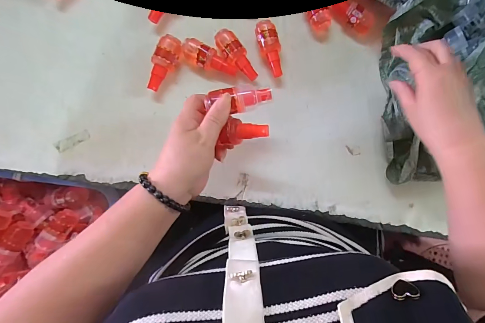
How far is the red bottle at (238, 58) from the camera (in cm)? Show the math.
Edges: (218, 31), (255, 79)
True span ≈ 8.5 cm
Apparent span = √((255 - 218)² + (79 - 31)²) = 61 px
Focal length ≈ 270 px
Depth = focal length × true span / apparent span = 270 × 8.5 / 61 = 37.6 cm
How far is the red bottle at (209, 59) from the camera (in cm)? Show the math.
Edges: (182, 45), (236, 73)
True span ≈ 8.6 cm
Apparent span = √((236 - 182)² + (73 - 45)²) = 61 px
Depth = focal length × true span / apparent span = 270 × 8.6 / 61 = 38.1 cm
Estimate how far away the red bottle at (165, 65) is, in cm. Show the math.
Edges: (174, 36), (152, 90)
True span ≈ 7.9 cm
Apparent span = √((174 - 152)² + (90 - 36)²) = 58 px
Depth = focal length × true span / apparent span = 270 × 7.9 / 58 = 36.8 cm
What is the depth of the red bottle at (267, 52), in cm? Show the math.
Edges: (262, 20), (277, 78)
True span ≈ 8.6 cm
Apparent span = √((277 - 262)² + (78 - 20)²) = 60 px
Depth = focal length × true span / apparent span = 270 × 8.6 / 60 = 38.7 cm
